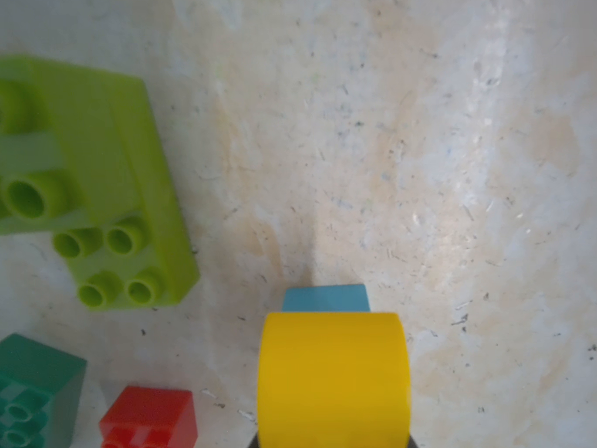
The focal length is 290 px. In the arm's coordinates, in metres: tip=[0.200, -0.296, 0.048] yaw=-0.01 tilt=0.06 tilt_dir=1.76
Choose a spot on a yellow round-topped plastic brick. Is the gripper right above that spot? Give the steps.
Yellow round-topped plastic brick: pixel (332, 368)
Where the gripper would land: (325, 350)
Error right in the picture ~ 0.003 m
Error up in the picture ~ 0.039 m (measured parallel to the ground, though from here the point appears below the landing spot)
Picture right, in the arm's axes = (cos(yaw), sin(yaw)) = (cos(-0.01), sin(-0.01)) = (1.000, -0.010)
Picture up, in the arm's axes = (-sin(yaw), cos(yaw)) = (0.010, 1.000)
Move = error right * picture right + error up * picture up = 0.003 * (1.000, -0.010) + 0.039 * (0.010, 1.000) = (0.003, 0.039) m
Target = tip + move = (0.200, -0.296) + (0.003, 0.039) = (0.203, -0.257) m
Distance to move = sqrt(0.003**2 + 0.039**2) = 0.039 m
Lined up (within 0.02 m)? 0.039 >= 0.02, so no
